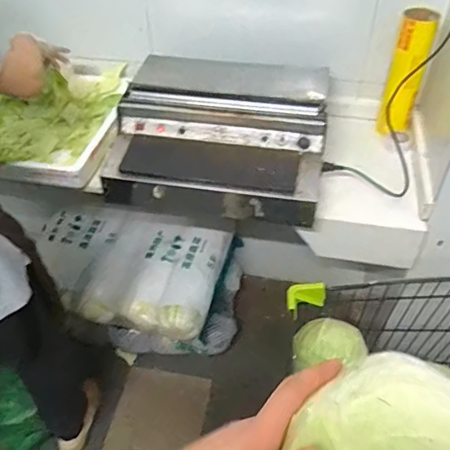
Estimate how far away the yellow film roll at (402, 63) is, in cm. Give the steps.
Edge pixels: (424, 7), (388, 134)
Actual span ≈ 33.3 cm
Apparent span = sqrt((424 - 388)^2 + (134 - 7)^2) = 132 px
Focal length ≈ 460 px
Distance = focal length * actual span / apparent span = 460 * 33.3 / 132 = 116.0 cm
